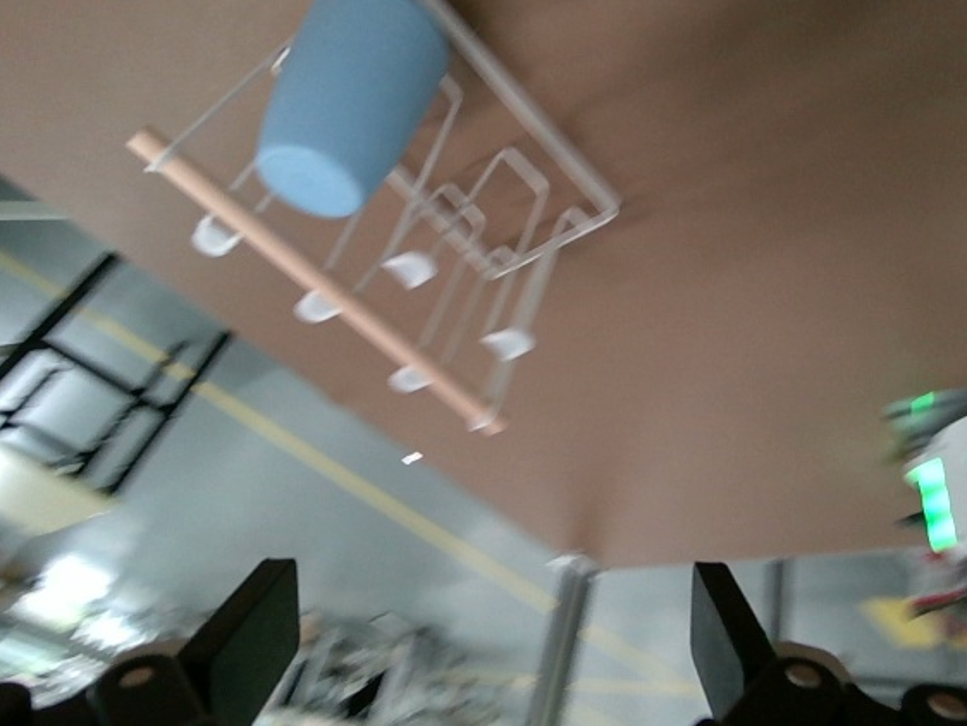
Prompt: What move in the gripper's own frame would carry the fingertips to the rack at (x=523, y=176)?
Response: left: 2 mm / up: 137 mm / forward: 324 mm

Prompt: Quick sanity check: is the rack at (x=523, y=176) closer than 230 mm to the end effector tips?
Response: no

